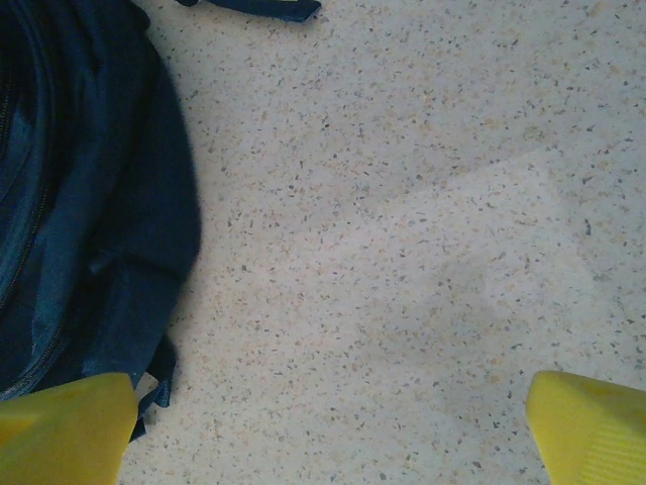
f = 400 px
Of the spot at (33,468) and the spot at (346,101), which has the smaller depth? spot at (33,468)
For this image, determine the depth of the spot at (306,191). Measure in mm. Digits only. 242
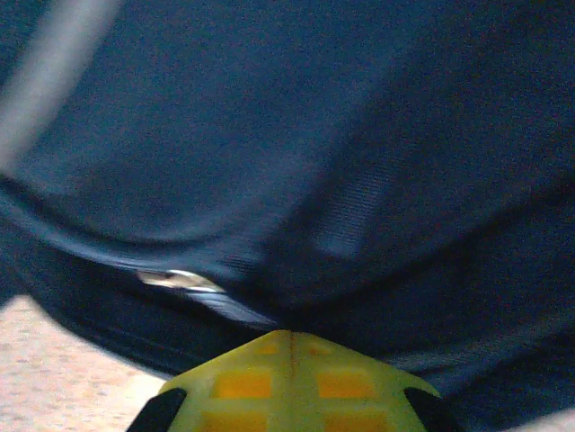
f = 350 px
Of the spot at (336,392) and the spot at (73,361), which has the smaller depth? spot at (336,392)
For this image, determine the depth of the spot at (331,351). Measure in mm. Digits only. 78
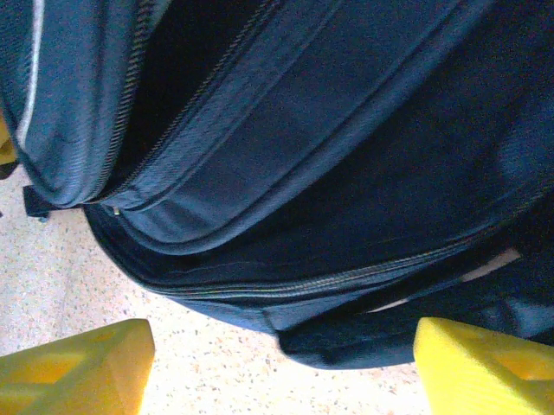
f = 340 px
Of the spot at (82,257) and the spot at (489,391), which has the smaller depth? spot at (489,391)
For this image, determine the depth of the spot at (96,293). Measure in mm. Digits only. 275
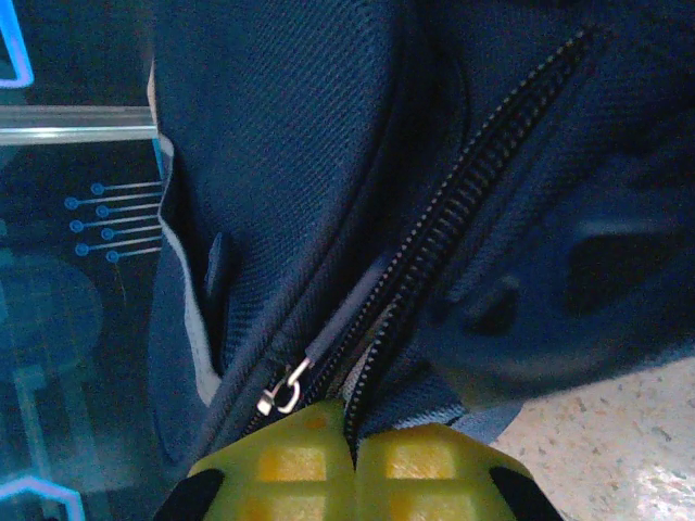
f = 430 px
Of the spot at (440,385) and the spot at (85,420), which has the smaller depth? spot at (440,385)
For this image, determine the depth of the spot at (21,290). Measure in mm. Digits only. 608
